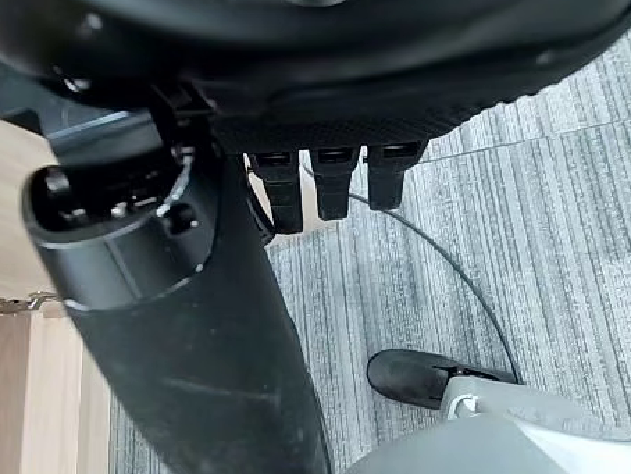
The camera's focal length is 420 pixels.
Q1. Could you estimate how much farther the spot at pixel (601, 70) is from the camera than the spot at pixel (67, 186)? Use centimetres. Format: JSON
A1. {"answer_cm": 58.8}

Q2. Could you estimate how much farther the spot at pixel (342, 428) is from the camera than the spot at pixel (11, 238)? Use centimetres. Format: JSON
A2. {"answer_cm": 28.5}

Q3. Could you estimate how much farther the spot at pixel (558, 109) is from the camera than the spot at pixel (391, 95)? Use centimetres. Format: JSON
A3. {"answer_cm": 59.1}

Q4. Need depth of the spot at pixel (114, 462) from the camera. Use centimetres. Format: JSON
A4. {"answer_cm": 66.3}

